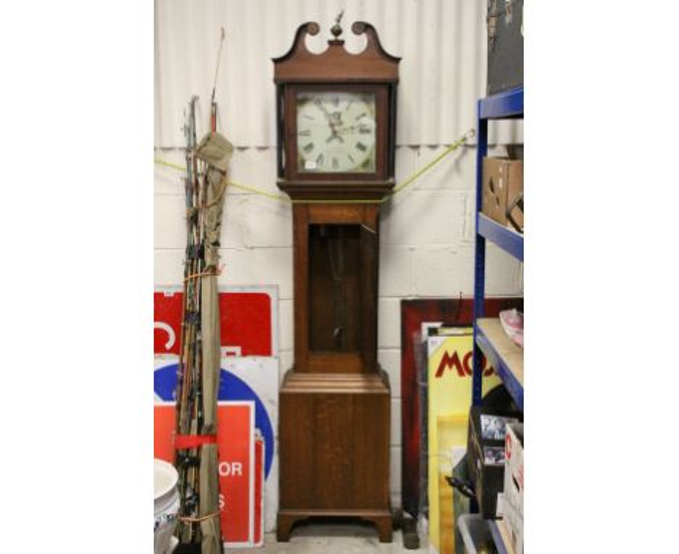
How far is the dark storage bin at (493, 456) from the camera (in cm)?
217.4
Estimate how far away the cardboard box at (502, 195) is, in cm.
205.9
